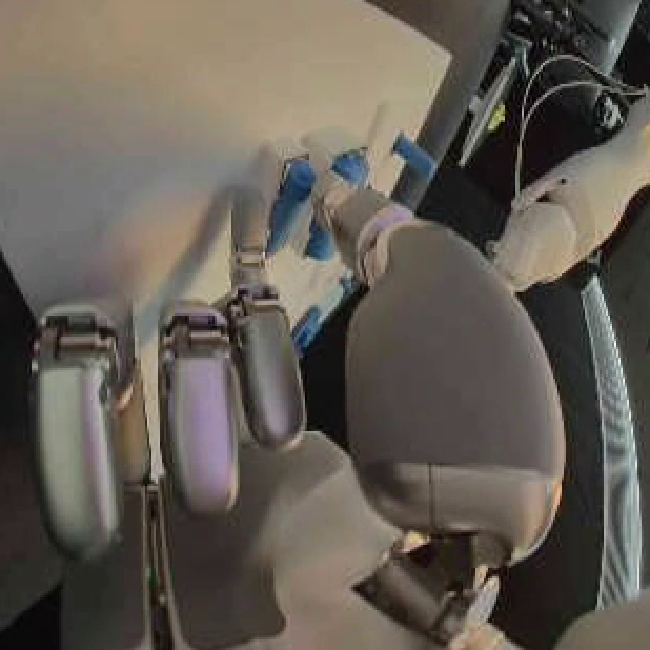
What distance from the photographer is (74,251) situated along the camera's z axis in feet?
0.230

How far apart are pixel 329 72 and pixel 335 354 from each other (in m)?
0.522

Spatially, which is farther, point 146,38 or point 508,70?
point 508,70

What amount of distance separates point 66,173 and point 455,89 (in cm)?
47.4

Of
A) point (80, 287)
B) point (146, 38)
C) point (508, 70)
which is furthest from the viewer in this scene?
point (508, 70)

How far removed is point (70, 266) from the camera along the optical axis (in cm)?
7.1

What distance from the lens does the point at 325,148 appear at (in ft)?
0.442

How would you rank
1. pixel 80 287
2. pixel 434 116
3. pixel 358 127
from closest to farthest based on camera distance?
1. pixel 80 287
2. pixel 358 127
3. pixel 434 116

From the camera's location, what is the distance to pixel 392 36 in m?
0.138

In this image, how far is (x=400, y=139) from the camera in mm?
231

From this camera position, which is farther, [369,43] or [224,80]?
[369,43]

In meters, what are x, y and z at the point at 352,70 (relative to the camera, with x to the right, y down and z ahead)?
(0.017, -0.112, 0.131)

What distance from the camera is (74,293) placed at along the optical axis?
0.078m

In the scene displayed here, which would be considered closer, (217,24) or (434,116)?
(217,24)

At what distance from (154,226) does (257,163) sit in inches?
2.12

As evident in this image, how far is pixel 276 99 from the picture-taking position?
0.105 meters

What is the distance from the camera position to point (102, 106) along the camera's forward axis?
5.3 centimetres

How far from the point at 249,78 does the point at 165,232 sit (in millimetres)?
60

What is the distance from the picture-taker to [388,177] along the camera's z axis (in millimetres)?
302

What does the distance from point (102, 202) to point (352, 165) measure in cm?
12.1

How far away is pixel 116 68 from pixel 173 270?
78 millimetres

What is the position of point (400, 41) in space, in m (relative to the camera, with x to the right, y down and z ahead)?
(0.055, -0.151, 0.149)

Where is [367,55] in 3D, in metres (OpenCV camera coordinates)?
(0.027, -0.123, 0.133)
